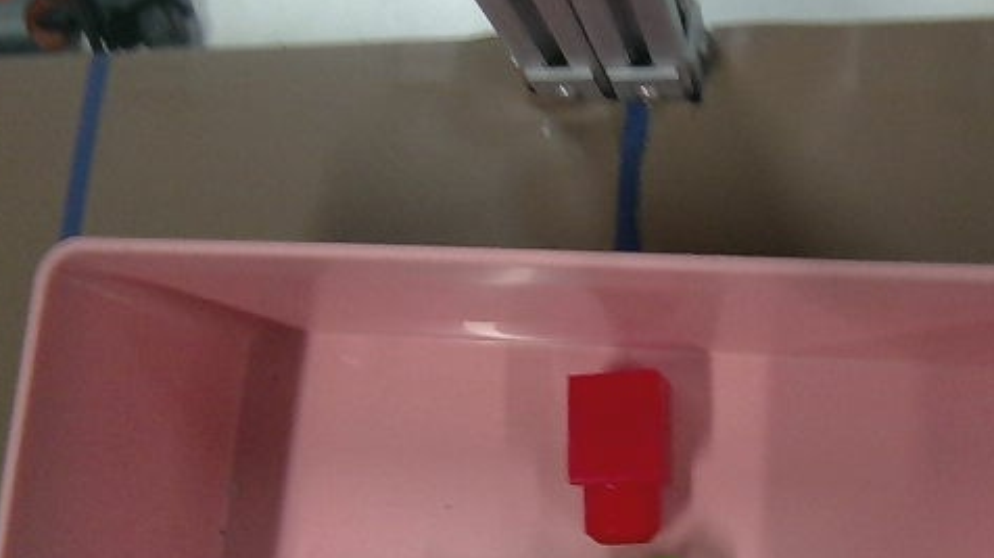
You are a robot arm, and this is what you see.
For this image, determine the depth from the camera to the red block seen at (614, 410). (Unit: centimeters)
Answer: 33.2
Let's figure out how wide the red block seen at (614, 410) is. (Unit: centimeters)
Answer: 3.4
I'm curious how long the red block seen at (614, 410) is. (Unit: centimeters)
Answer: 5.9
